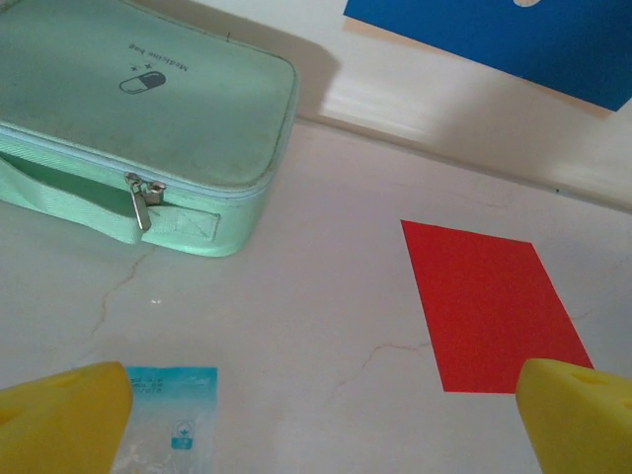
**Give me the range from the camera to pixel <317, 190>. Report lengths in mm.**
436

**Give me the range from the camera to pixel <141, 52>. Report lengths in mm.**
336

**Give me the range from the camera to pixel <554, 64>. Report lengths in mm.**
481

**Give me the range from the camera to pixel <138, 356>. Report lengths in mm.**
272

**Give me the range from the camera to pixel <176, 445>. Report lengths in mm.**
240

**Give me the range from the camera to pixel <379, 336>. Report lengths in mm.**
345

